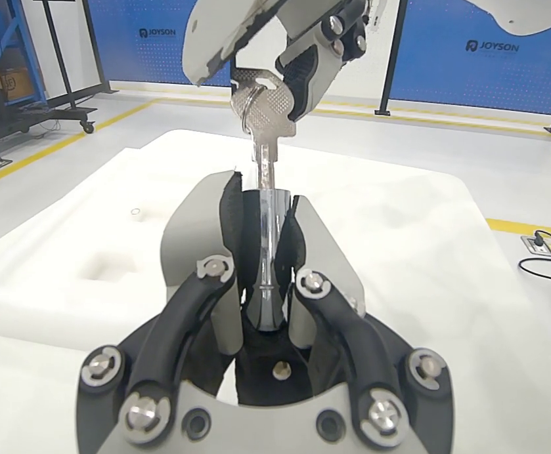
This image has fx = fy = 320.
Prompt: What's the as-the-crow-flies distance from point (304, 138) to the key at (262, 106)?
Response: 228.1 centimeters

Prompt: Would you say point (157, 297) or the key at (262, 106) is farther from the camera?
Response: point (157, 297)

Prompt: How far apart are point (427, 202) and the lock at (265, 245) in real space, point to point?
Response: 44.8 centimeters

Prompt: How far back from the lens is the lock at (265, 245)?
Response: 12.1 centimeters

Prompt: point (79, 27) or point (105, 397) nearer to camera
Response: point (105, 397)

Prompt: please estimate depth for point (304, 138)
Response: 231.8 centimeters

